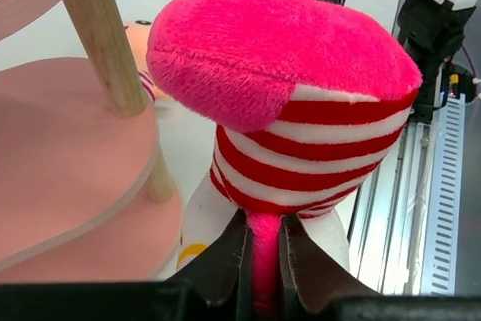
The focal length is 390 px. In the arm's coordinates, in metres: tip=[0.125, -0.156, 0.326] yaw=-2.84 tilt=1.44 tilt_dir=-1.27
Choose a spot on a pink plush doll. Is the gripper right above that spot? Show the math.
Pink plush doll: at (306, 87)
Spot straight below the gripper: (266, 215)
Gap right in the image ≈ 0.009 m
Gap up in the image ≈ 0.003 m
Image right, in the arm's axes = (cos(yaw), sin(yaw)) = (cos(-2.84), sin(-2.84)) = (-0.955, -0.297)
Image up, in the arm's axes = (-sin(yaw), cos(yaw)) = (0.297, -0.955)
Move = gap right · image right + gap up · image up = 0.009 · (-0.955, -0.297) + 0.003 · (0.297, -0.955) = (-0.008, -0.006) m
Goal = tip + move = (0.125, -0.156) + (-0.008, -0.006) = (0.117, -0.162) m
Distance to move = √((-0.008)² + (-0.006)²) = 0.010 m
Lined up (within 0.02 m)? 0.010 < 0.02, so yes
